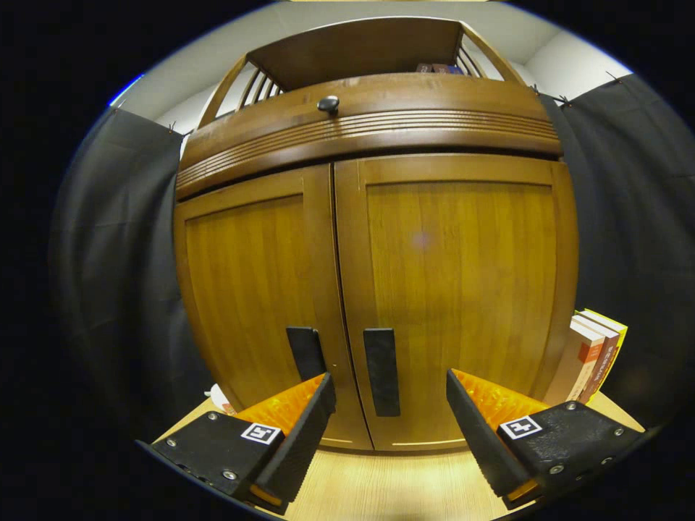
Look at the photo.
the point at 337,321 or the point at 296,392 nearer to camera
a: the point at 296,392
b: the point at 337,321
Answer:
a
Distance of the point at 230,320 from the lens?
a: 116 centimetres
b: 58 centimetres
c: 29 centimetres
Answer:
c
what is distance between the point at 392,104 and the point at 230,320
a: 135 centimetres
b: 37 centimetres
c: 20 centimetres
d: 71 centimetres
Answer:
b
Does the point at 392,104 lie farther from the camera than the point at 409,402?
a: No
b: Yes
Answer:
a
What's the depth of the point at 255,197 in this frame?
a: 56 centimetres
b: 84 centimetres
c: 25 centimetres
d: 38 centimetres
Answer:
c
From this vantage point, how far off is the point at 321,244?
a: 6 centimetres
b: 12 centimetres
c: 25 centimetres
Answer:
c
